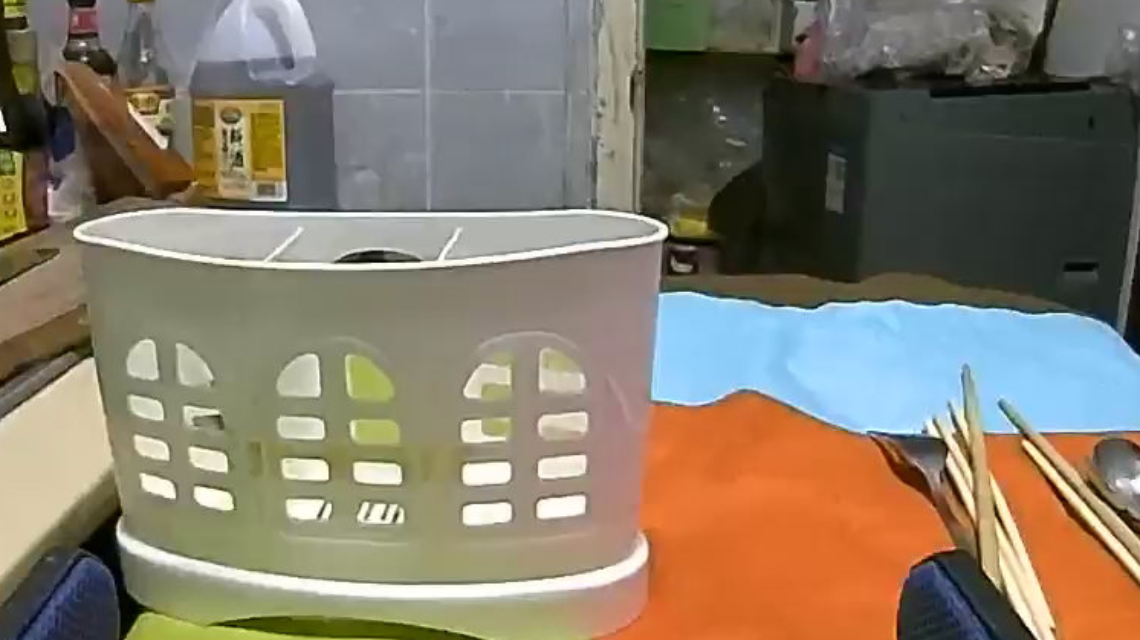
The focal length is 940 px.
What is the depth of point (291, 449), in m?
0.272
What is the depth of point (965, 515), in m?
0.343
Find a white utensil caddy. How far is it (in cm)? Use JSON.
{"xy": [372, 434], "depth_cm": 26.8}
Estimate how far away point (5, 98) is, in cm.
74.0
